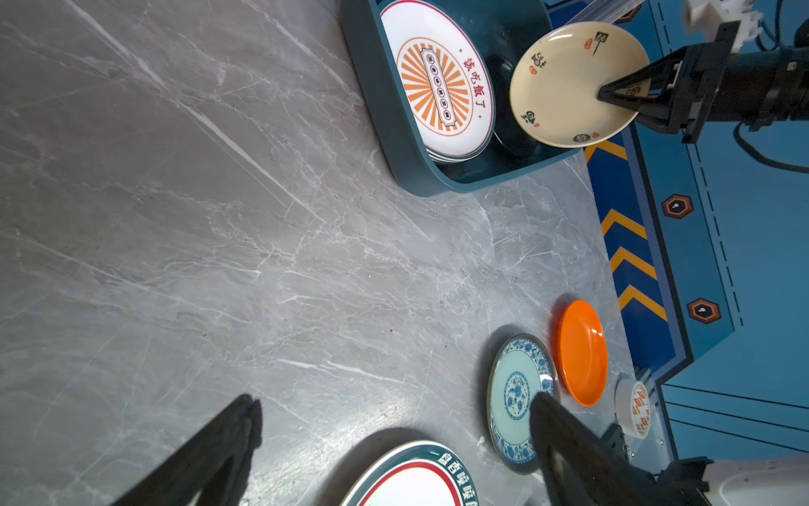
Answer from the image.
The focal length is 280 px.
- end effector to the blue patterned plate at 523,371 axial (millimetres): 211
- L/R of the blue patterned plate at 523,371 w.r.t. gripper: right
